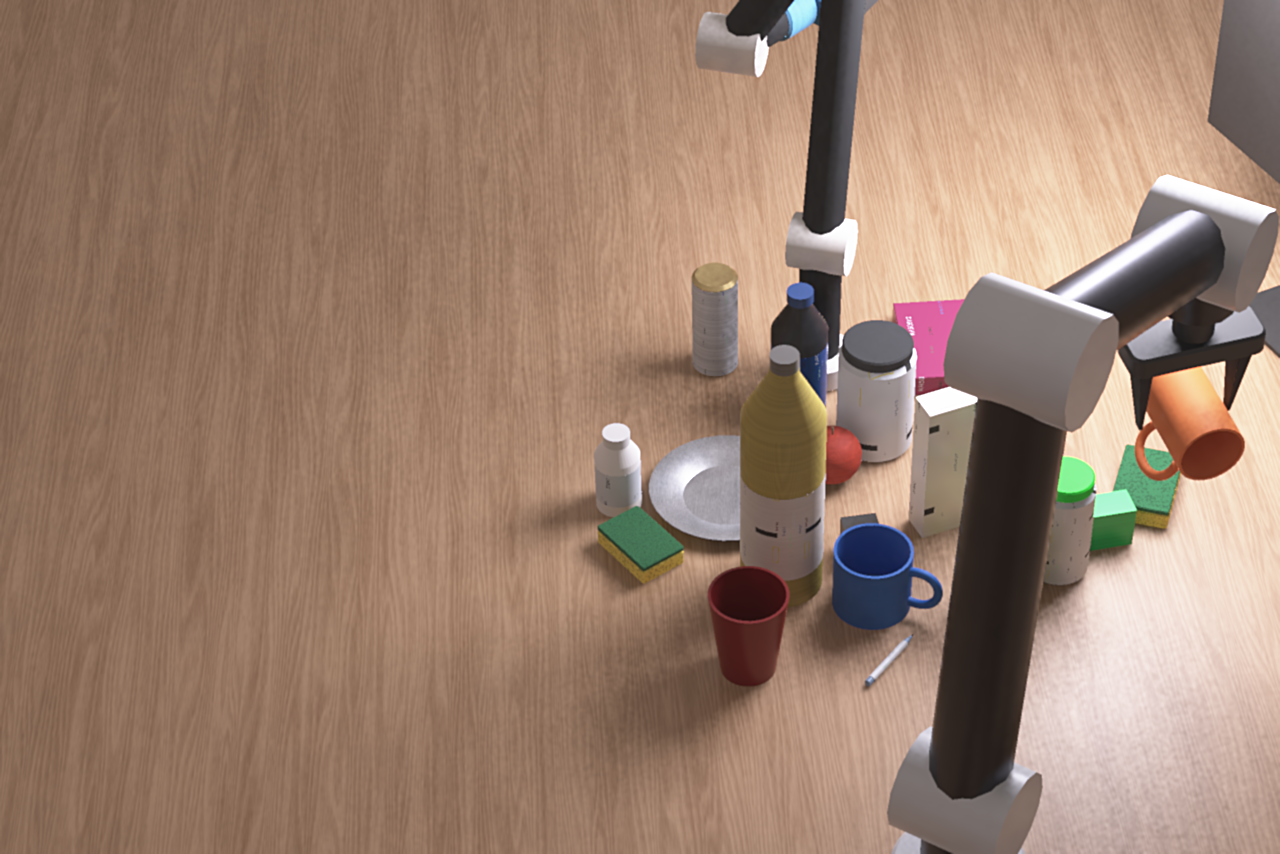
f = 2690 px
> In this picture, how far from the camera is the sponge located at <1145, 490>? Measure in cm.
294
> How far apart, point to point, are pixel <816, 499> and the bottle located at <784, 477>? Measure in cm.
6
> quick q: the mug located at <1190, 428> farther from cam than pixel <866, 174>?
no
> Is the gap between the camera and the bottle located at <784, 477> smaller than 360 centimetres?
yes
